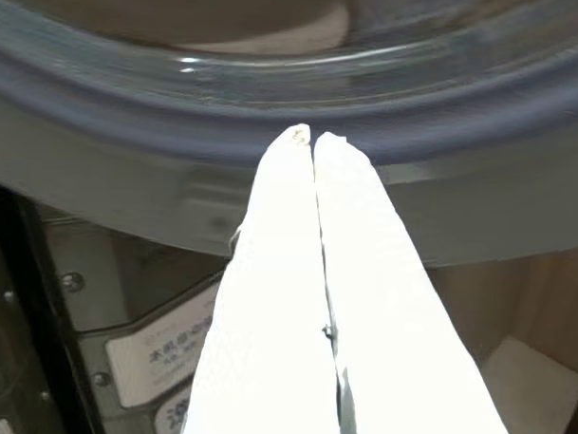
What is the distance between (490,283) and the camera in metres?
1.409

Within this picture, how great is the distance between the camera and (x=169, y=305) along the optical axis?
2.070 ft

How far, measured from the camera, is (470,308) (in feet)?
4.718

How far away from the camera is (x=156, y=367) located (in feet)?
2.160

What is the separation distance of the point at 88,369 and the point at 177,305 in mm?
108

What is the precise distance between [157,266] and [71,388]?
17.8cm

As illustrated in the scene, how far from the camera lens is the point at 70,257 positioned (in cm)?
52.6

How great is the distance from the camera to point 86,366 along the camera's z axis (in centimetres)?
61.2

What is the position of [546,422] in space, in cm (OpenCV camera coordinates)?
(58.5, 46.7, 146.4)

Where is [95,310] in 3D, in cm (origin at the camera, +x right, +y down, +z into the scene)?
(-18.1, 8.6, 57.2)

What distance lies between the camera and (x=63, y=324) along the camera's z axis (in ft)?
1.887

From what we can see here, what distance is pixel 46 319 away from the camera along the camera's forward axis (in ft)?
1.887

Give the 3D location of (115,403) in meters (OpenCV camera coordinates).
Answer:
(-0.184, 0.196, 0.652)

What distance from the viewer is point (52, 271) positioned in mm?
531
